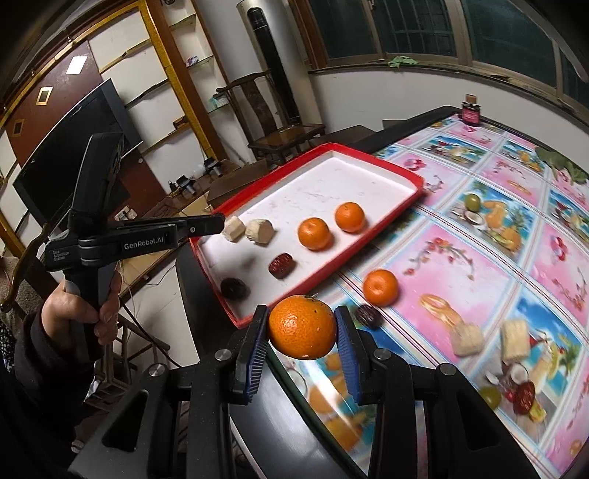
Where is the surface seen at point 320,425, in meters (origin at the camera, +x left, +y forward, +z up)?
(-0.016, 0.149, -0.144)

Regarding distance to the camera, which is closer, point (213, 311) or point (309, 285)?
point (309, 285)

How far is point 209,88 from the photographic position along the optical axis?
145.6cm

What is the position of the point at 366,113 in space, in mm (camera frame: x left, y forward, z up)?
(-540, 1537, 1138)

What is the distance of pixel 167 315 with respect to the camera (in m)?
1.316

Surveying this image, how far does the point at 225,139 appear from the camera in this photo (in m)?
1.815

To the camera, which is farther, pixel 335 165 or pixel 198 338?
pixel 335 165

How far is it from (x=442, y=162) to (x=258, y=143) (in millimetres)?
1467

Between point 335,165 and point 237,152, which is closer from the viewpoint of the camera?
point 335,165

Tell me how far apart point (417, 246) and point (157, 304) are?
1.723 meters

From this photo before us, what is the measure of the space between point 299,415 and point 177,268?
291 mm

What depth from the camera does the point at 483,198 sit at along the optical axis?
0.254 metres

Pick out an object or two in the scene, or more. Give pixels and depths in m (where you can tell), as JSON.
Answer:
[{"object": "small dark jar", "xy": [471, 110]}, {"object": "orange", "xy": [302, 327], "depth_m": 0.100}, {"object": "tray", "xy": [384, 190], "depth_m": 0.309}, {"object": "patterned tablecloth", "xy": [478, 258], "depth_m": 0.201}, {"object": "dark date", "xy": [233, 288], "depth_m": 0.236}]

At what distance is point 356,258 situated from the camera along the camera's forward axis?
25.4cm

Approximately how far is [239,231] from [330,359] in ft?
0.687

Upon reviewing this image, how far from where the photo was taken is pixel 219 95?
4.780 ft

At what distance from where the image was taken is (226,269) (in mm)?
287

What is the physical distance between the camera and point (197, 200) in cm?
154.0
